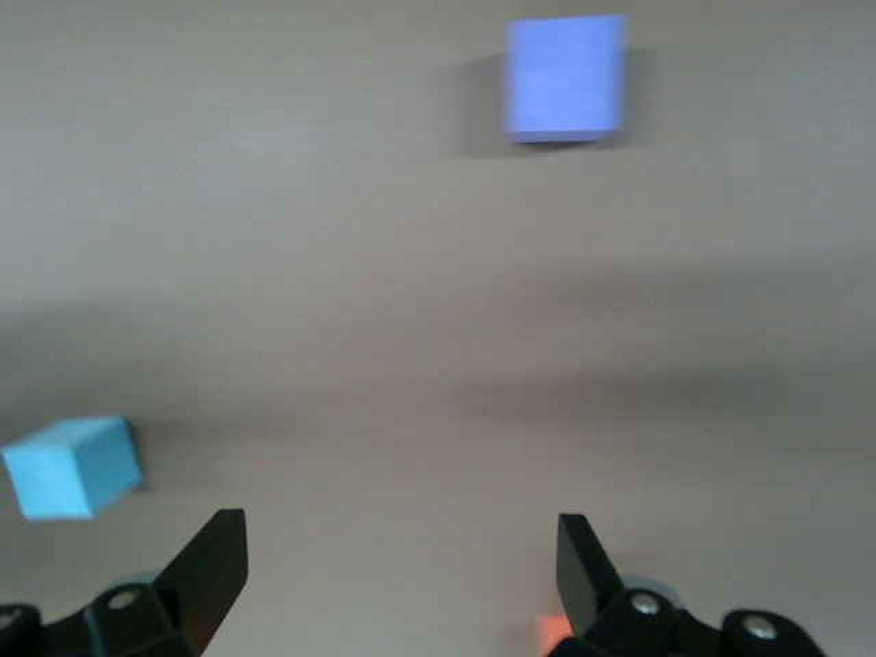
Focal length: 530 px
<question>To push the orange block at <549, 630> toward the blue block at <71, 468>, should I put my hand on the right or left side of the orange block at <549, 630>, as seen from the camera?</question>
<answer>right</answer>
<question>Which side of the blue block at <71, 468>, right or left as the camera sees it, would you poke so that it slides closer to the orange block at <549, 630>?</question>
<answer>left</answer>
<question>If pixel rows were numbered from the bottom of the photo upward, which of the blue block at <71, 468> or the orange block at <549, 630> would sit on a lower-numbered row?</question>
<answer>the orange block</answer>
